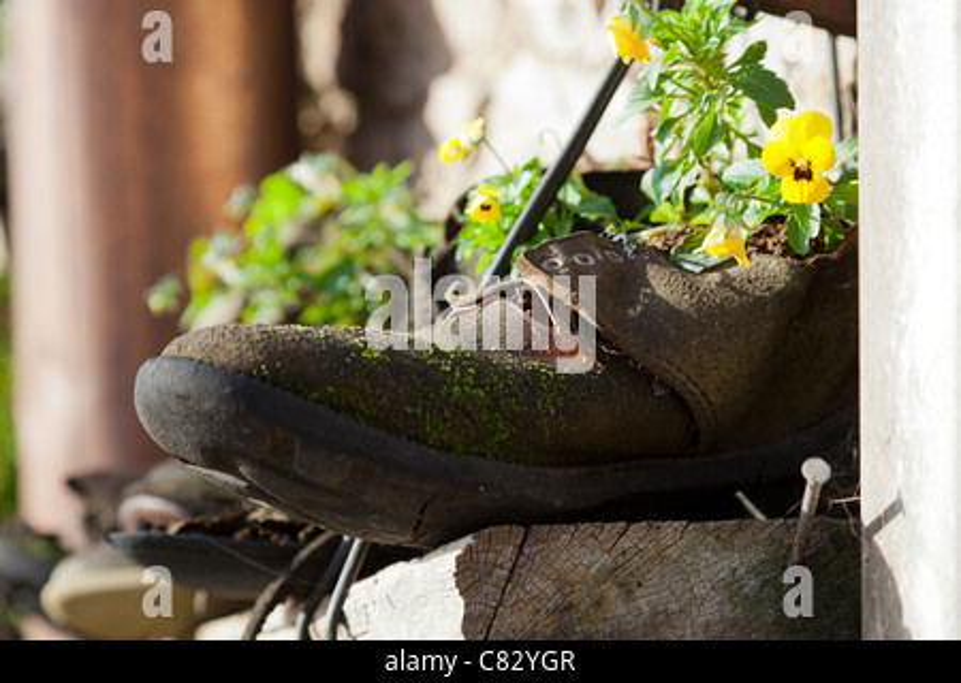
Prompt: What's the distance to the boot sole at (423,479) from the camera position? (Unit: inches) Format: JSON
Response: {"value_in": 27.9}

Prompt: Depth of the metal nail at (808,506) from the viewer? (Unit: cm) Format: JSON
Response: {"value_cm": 72.1}

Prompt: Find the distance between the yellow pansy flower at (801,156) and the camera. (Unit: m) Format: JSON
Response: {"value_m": 0.743}

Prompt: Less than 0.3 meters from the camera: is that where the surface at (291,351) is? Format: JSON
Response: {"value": false}

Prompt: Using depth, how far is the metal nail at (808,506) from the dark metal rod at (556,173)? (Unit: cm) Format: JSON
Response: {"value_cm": 19.1}

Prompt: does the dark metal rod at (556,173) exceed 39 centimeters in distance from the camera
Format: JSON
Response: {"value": true}

